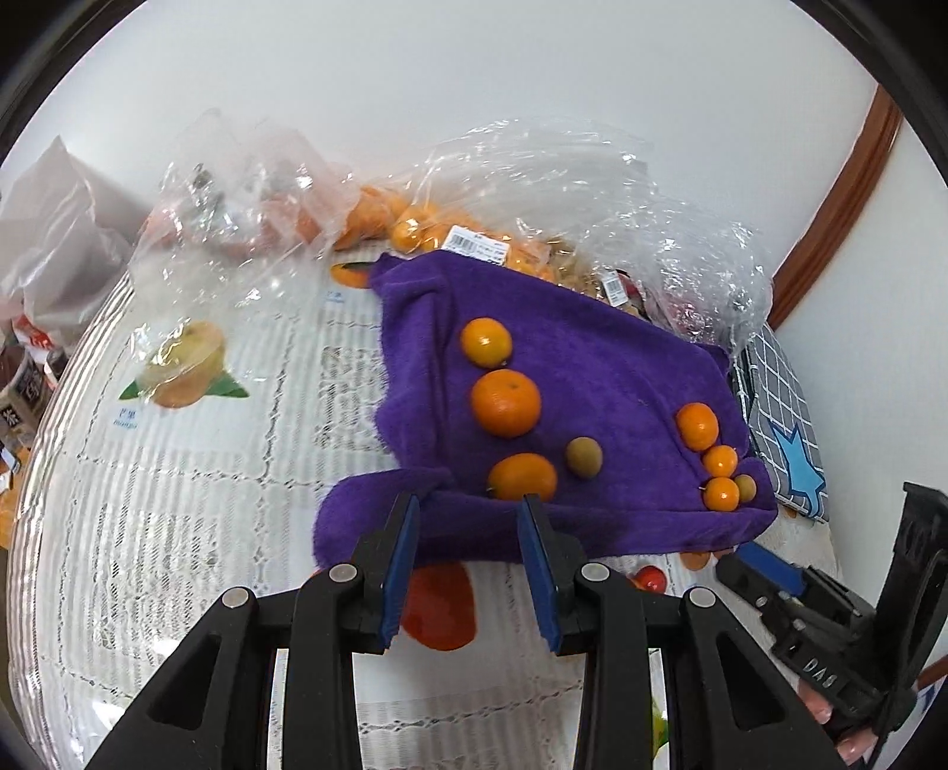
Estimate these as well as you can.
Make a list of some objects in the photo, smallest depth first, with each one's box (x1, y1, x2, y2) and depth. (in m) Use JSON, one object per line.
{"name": "orange fruit", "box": [487, 453, 558, 502], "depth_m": 0.178}
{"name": "clear plastic bag", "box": [129, 111, 360, 408], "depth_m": 0.193}
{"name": "orange fruit", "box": [470, 369, 542, 439], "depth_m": 0.202}
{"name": "small brown fruit", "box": [566, 437, 603, 480], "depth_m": 0.211}
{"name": "orange fruit", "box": [460, 317, 513, 370], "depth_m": 0.233}
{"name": "orange fruit", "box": [702, 477, 740, 512], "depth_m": 0.235}
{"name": "orange fruit", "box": [702, 445, 738, 478], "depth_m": 0.257}
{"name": "orange fruit", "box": [734, 474, 757, 503], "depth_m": 0.258}
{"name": "orange fruit", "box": [676, 403, 719, 451], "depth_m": 0.260}
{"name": "purple towel", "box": [314, 252, 776, 565], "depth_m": 0.297}
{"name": "orange fruit", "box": [389, 219, 422, 254], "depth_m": 0.304}
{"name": "clear plastic bag", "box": [371, 120, 771, 353], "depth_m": 0.343}

